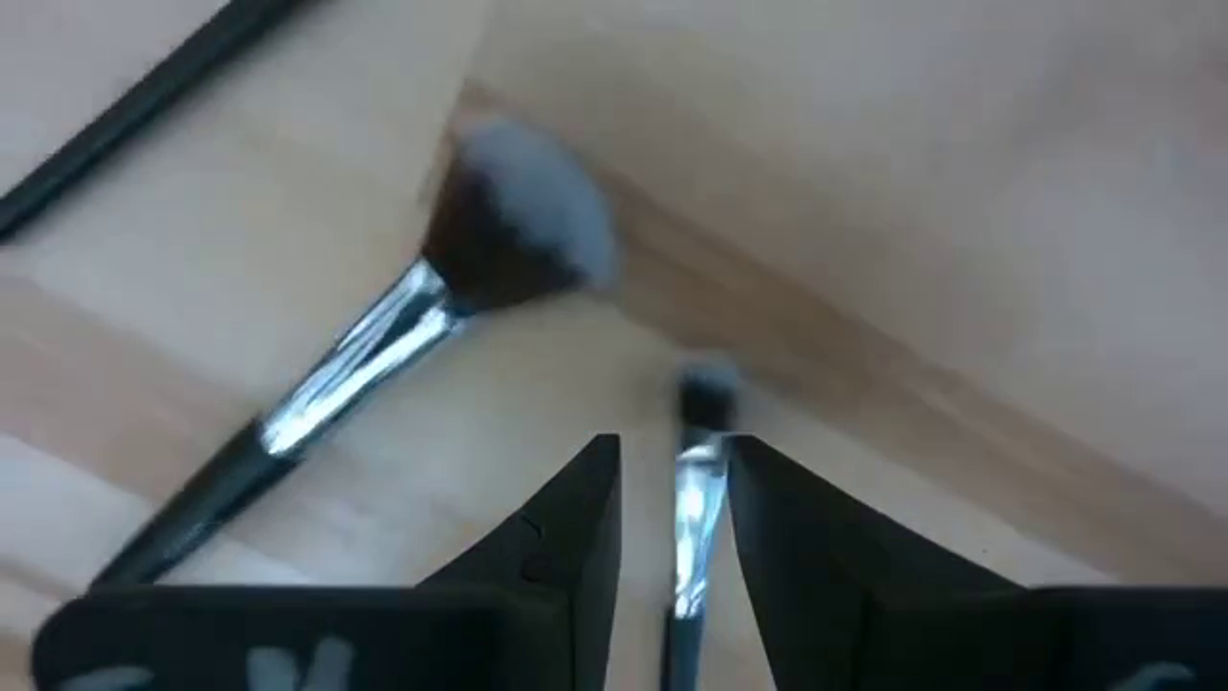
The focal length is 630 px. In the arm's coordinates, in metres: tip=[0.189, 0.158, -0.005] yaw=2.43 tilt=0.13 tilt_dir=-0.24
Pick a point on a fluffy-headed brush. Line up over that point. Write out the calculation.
Fluffy-headed brush: pixel (503, 227)
Spot straight below the gripper: (678, 416)
Error right in the image ≈ -0.031 m
Error up in the image ≈ 0.036 m
Image right, in the arm's axes = (cos(yaw), sin(yaw)) = (cos(2.43), sin(2.43)) = (-0.757, 0.653)
Image up, in the arm's axes = (-sin(yaw), cos(yaw)) = (-0.653, -0.757)
Move = error right · image right + error up · image up = -0.031 · (-0.757, 0.653) + 0.036 · (-0.653, -0.757) = (0.000, -0.047) m
Target = tip + move = (0.189, 0.158) + (0.000, -0.047) = (0.189, 0.111) m
Distance to move = √(0.000² + (-0.047)²) = 0.047 m
Lined up before the move (within 0.02 m)? 0.047 ≥ 0.02, so no
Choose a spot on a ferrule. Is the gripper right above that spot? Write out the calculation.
Ferrule: pixel (695, 488)
Spot straight below the gripper: (678, 416)
Error right in the image ≈ 0.004 m
Error up in the image ≈ -0.015 m
Image right, in the arm's axes = (cos(yaw), sin(yaw)) = (cos(2.43), sin(2.43)) = (-0.757, 0.653)
Image up, in the arm's axes = (-sin(yaw), cos(yaw)) = (-0.653, -0.757)
Move = error right · image right + error up · image up = 0.004 · (-0.757, 0.653) + (-0.015) · (-0.653, -0.757) = (0.007, 0.014) m
Target = tip + move = (0.189, 0.158) + (0.007, 0.014) = (0.196, 0.172) m
Distance to move = √(0.007² + 0.014²) = 0.016 m
Lined up (within 0.02 m)? 0.016 < 0.02, so yes
